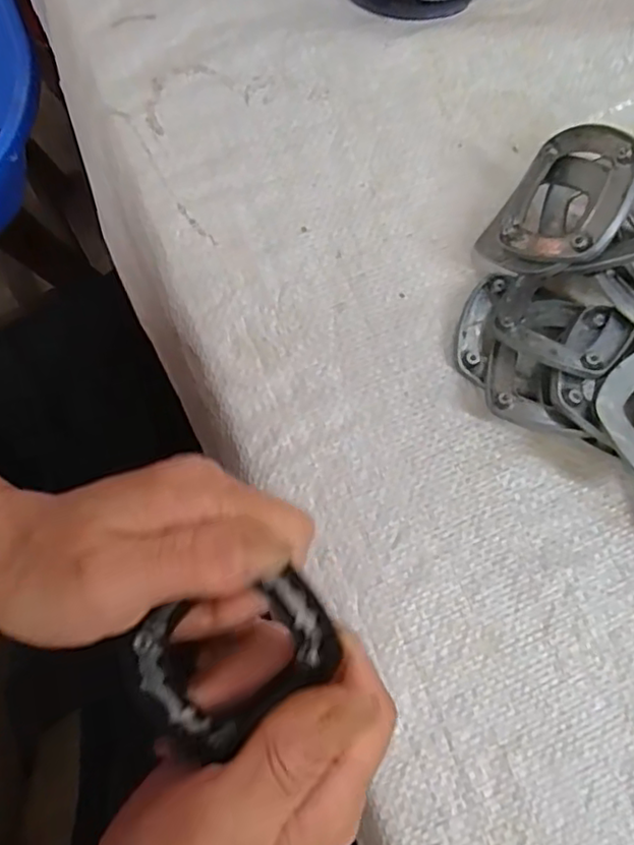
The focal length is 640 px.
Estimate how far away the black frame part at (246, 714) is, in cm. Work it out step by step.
Endpoints: (147, 721), (314, 591)
True span ≈ 6.6 cm
Span in pixels = √((314 - 147)² + (721 - 591)²) = 212 px
Distance = focal length × true span / span in pixels = 640 × 6.6 / 212 = 19.9 cm
